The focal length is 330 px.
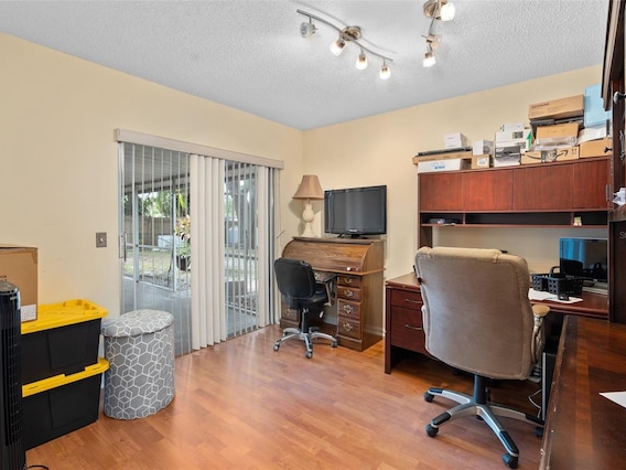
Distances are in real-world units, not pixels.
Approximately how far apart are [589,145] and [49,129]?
12.4ft

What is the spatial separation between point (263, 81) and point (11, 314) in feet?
7.88

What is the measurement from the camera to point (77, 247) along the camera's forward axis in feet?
8.00

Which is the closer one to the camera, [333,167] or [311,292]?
[311,292]

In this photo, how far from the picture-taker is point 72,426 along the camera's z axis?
1993mm

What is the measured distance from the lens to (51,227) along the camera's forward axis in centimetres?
231

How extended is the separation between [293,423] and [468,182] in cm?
231

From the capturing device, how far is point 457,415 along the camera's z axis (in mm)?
2021

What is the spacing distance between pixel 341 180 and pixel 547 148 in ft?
6.79

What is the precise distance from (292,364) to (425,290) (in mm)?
1510

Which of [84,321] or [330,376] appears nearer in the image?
[84,321]

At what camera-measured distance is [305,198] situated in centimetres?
395

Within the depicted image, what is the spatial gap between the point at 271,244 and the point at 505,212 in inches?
96.8

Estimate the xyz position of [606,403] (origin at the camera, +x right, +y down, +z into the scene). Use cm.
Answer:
(85, 49, 98)

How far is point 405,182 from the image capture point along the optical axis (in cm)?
349

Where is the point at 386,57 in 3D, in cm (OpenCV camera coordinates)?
(53, -129, 242)

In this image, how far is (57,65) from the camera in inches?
91.0

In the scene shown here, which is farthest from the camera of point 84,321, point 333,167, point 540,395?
point 333,167

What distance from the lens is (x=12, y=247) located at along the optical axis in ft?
5.98

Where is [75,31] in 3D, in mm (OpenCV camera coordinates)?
(-1518, -1299, 2076)

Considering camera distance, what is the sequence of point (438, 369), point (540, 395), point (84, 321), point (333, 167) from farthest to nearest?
point (333, 167), point (438, 369), point (540, 395), point (84, 321)

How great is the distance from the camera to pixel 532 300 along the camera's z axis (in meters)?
2.17
